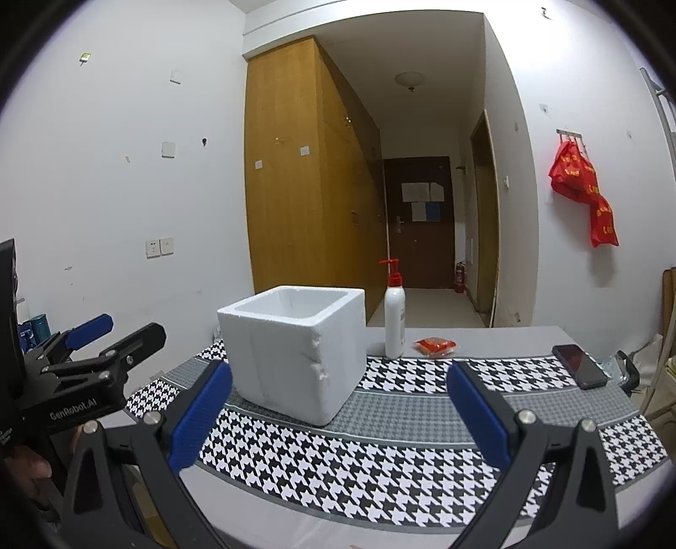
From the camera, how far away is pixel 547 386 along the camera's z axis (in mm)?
318

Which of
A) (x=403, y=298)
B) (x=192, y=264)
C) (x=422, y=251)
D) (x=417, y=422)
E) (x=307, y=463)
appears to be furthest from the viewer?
(x=422, y=251)

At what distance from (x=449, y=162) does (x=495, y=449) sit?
413.6 cm

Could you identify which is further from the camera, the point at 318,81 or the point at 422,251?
the point at 422,251

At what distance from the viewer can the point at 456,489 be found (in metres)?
0.20

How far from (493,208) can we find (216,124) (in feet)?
8.79

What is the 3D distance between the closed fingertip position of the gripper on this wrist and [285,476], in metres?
0.23

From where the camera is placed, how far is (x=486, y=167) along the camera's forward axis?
2.25 m

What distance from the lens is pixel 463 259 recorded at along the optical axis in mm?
3619

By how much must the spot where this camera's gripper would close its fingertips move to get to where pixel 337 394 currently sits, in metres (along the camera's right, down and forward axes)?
(-0.003, 0.119, 0.226)

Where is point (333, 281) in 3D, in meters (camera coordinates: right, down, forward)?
(-0.032, -0.042, 1.757)

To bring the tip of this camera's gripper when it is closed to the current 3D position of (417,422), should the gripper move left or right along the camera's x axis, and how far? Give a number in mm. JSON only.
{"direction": "right", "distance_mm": 111}

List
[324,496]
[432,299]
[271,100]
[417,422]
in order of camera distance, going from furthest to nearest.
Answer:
[432,299], [271,100], [417,422], [324,496]

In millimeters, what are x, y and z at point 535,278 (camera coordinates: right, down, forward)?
(1103, -49, 1143)

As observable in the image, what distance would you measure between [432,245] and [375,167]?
145.7cm

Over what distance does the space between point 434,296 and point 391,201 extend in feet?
5.19

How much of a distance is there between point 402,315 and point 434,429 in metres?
0.24

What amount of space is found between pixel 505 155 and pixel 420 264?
8.311 ft

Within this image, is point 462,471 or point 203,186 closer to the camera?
point 462,471

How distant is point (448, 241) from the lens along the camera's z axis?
3.64 metres

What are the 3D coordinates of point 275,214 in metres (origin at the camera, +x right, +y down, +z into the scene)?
(-0.419, -0.491, 1.653)

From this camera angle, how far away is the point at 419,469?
0.24 metres

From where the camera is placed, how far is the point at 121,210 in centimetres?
82.9

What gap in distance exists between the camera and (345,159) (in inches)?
77.34

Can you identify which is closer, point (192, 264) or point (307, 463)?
point (307, 463)

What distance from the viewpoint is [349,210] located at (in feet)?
6.82

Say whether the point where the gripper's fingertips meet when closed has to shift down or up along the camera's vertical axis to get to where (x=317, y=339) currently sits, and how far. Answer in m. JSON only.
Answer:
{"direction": "down", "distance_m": 0.025}
